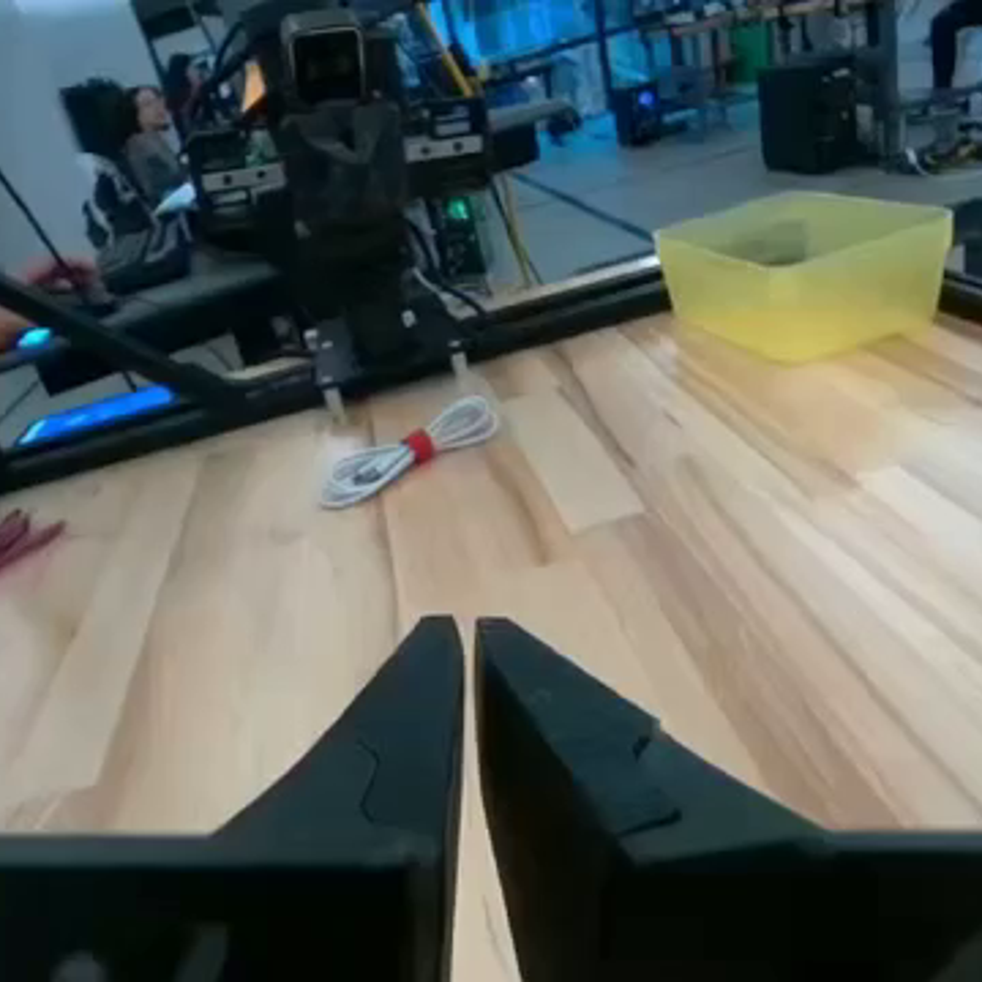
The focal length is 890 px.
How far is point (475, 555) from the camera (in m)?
0.463
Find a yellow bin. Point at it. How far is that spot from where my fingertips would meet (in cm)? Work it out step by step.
Where the fingertips would meet: at (475, 647), depth: about 10.9 cm
Yellow bin: at (808, 268), depth: about 53.7 cm
Ahead = object depth - fingertip depth = 53.7 - 10.9 = 42.8 cm
Right of the fingertips: about 24.6 cm
Down from the fingertips: about -15.8 cm
Straight-line distance = sqrt(ahead^2 + right^2 + down^2) = sqrt(42.8^2 + 24.6^2 + (-15.8)^2) = 51.8 cm
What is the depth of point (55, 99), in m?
4.816
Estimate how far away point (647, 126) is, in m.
5.127
